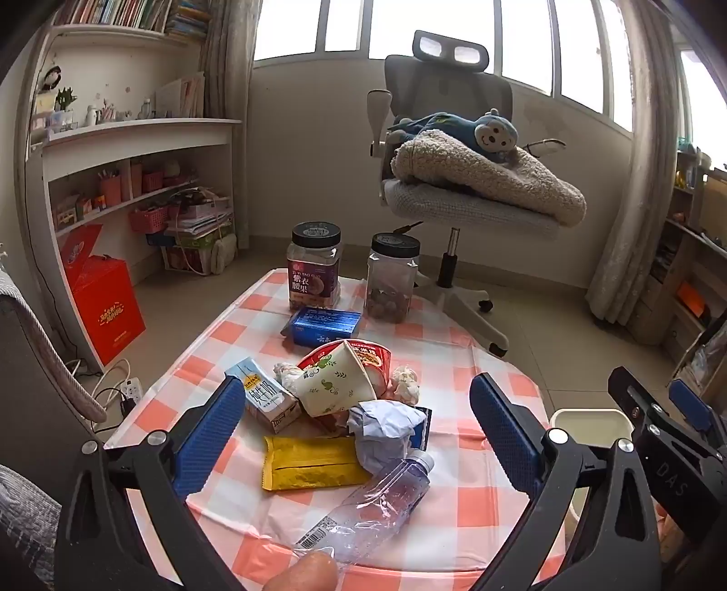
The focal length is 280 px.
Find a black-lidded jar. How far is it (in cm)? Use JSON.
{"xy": [314, 251], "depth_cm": 50.1}
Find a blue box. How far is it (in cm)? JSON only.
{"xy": [311, 327], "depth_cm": 46.5}
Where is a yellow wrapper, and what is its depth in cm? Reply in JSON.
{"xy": [319, 462], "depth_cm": 28.0}
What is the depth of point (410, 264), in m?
0.510
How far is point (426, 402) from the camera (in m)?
0.394
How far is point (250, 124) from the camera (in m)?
1.176
